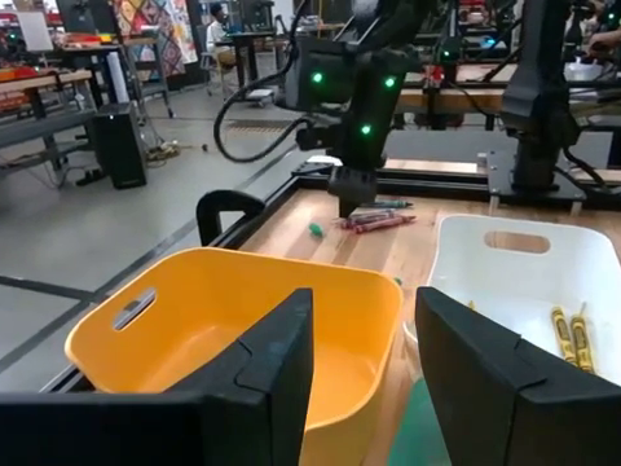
(1) Estimate the distance from the camera to point 538,210. (in metres)
Solution: 0.575
(2) camera to the white bin near 619,280 distance pls
(in metres)
Solution: 0.290
(3) Guess how far point 225,231 is from the lens. (in metres)
Solution: 0.547
(4) Which one is deeper in the image, point 604,221 or point 5,250?
Solution: point 5,250
(5) Is point 370,418 or point 123,122 the nearer one?
Solution: point 370,418
(6) what depth is point 326,62 at
(in metres)
Solution: 0.429
(7) Can you estimate how far point 123,122 is from the white bin near 619,280? (in metres)
Solution: 3.464
